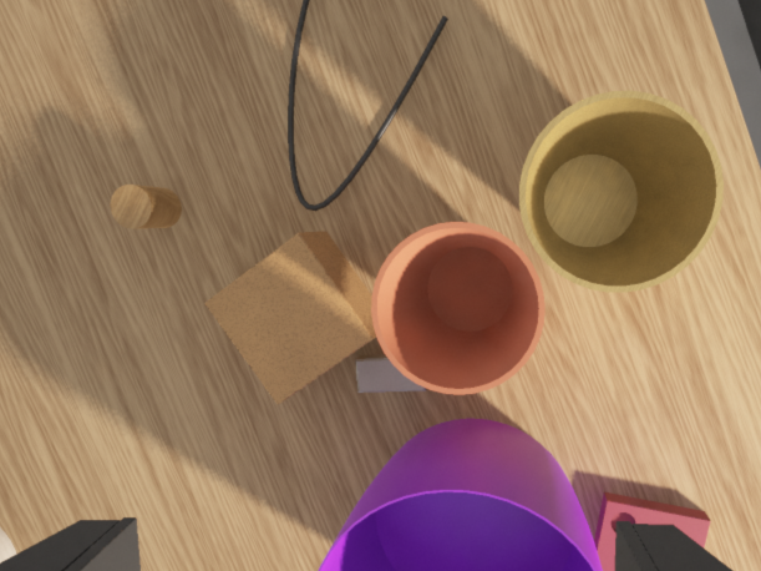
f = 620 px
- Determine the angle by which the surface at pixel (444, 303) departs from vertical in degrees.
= 90
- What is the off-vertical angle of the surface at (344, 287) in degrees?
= 1
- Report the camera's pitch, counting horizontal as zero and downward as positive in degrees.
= 76
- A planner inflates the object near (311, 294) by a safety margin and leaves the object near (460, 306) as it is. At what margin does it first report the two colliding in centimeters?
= 2.0
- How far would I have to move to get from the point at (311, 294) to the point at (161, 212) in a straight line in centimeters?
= 12.3
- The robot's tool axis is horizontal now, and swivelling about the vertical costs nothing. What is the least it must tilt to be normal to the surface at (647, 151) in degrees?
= 7
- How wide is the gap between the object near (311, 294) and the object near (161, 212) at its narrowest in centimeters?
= 6.6
